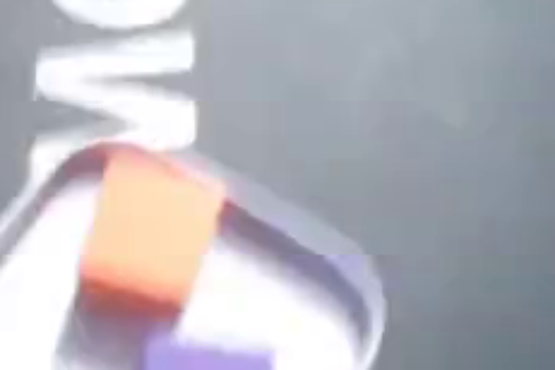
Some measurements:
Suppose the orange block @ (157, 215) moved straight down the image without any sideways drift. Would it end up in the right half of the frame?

no

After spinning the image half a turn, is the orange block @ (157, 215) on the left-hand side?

no

